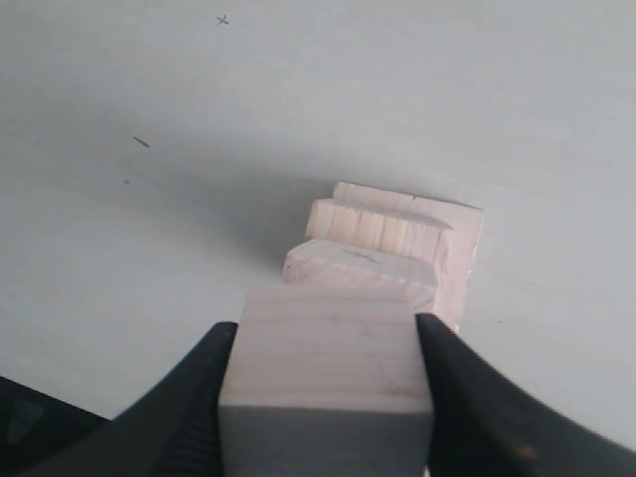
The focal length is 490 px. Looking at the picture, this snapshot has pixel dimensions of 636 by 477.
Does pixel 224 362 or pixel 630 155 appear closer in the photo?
pixel 224 362

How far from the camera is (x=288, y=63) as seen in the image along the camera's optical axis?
0.346m

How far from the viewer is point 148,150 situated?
0.371 meters

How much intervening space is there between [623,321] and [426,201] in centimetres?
16.9

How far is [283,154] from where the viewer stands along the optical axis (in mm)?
352

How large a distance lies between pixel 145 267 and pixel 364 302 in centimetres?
29.4

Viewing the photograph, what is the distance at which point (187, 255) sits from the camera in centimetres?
37.1

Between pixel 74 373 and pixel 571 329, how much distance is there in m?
0.372

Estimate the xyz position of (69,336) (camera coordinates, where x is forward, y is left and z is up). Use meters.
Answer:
(0.395, 0.197, -0.093)

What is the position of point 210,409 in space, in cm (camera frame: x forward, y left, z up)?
(9.2, 2.0, -3.6)

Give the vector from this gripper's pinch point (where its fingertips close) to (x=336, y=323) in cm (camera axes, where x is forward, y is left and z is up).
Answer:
(-0.6, -0.3, 0.9)

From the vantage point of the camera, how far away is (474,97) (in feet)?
1.066

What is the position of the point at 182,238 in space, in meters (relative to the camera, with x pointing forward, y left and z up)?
(0.371, 0.101, -0.014)

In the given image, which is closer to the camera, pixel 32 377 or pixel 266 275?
pixel 266 275

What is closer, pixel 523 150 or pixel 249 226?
pixel 523 150

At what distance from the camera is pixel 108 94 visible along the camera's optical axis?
37.4 cm

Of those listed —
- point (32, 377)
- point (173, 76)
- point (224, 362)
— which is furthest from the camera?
point (32, 377)

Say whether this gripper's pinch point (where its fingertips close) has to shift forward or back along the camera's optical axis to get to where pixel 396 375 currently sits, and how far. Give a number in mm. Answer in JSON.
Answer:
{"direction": "back", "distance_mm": 18}

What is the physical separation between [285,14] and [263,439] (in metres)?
0.309

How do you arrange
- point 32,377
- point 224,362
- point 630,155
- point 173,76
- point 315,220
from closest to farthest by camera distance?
point 224,362, point 315,220, point 630,155, point 173,76, point 32,377

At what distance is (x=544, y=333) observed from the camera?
32.7cm

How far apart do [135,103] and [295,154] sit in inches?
5.09

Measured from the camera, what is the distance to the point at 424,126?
33.2 centimetres

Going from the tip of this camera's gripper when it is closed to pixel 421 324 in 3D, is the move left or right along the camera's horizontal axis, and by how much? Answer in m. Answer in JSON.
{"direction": "right", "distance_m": 0.022}

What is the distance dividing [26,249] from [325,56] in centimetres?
28.1

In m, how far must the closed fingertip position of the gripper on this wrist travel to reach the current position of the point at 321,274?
0.041

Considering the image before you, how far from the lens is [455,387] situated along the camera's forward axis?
0.087 meters
